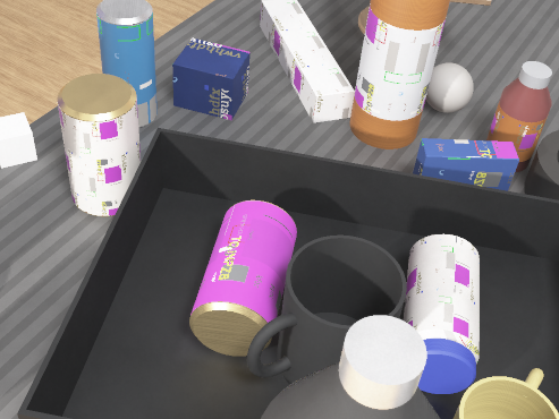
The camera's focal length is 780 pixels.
distance camera to the surface at (502, 187) = 0.760 m
depth order the surface at (439, 360) vs the surface at (192, 65) - farther = the surface at (192, 65)
the box seen at (306, 60) depth = 0.884 m
farther from camera (the surface at (50, 328) vs the ball seen at (449, 87)) = the ball seen at (449, 87)
the ball seen at (449, 87)–the box seen at (306, 60) distance = 0.163 m
